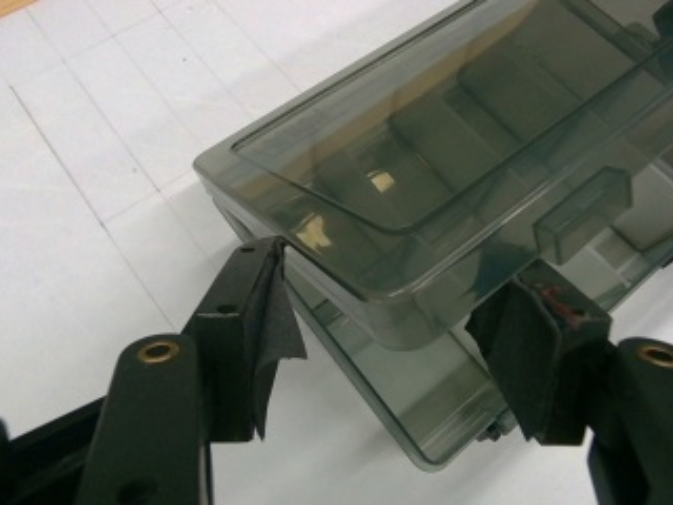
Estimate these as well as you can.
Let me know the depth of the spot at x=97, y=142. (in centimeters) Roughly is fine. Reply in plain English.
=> The depth of the spot at x=97, y=142 is 27 cm.
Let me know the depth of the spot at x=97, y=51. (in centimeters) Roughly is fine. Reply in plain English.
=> The depth of the spot at x=97, y=51 is 32 cm.
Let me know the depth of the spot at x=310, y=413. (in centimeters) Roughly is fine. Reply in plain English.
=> The depth of the spot at x=310, y=413 is 22 cm.
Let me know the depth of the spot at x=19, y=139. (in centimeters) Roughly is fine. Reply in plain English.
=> The depth of the spot at x=19, y=139 is 25 cm.
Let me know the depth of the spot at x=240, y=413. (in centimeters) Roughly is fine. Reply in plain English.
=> The depth of the spot at x=240, y=413 is 8 cm.
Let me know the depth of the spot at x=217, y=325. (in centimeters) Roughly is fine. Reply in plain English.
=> The depth of the spot at x=217, y=325 is 7 cm.
